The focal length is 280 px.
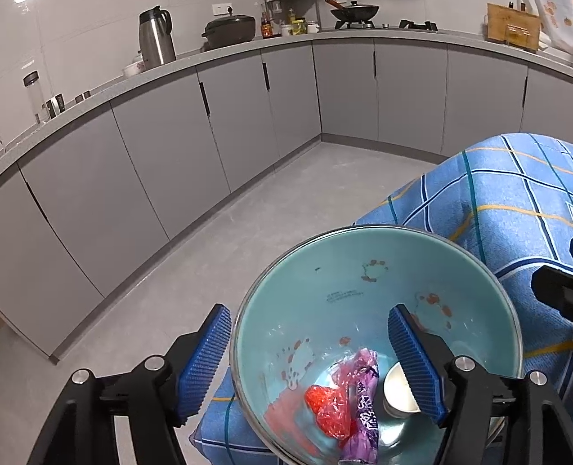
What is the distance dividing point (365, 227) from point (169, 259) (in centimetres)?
112.4

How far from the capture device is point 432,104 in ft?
4.014

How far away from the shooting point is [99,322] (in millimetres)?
955

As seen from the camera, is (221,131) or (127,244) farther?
(221,131)

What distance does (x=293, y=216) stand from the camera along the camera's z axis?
129.4 cm

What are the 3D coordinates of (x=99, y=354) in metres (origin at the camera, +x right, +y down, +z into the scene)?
(-0.752, 0.470, 0.837)

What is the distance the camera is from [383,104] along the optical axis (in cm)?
142.0

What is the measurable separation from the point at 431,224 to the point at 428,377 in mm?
289

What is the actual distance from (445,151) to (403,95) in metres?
0.396

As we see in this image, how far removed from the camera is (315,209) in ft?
4.293

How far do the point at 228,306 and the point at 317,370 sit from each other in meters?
0.674

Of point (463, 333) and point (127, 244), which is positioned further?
point (127, 244)

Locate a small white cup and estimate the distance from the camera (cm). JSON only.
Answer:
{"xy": [400, 392], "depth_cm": 23.9}

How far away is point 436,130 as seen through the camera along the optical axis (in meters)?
1.305

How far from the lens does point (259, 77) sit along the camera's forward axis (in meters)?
1.241

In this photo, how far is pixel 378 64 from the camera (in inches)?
50.17

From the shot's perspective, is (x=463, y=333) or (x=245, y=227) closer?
(x=463, y=333)

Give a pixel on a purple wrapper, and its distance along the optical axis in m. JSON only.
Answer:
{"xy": [364, 410], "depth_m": 0.253}

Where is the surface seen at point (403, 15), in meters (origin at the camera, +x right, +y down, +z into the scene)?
(0.766, -1.520, 1.349)

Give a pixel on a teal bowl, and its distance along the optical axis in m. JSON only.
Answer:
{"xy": [352, 276], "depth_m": 0.289}

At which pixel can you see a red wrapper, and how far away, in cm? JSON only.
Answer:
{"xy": [331, 407], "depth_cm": 27.0}
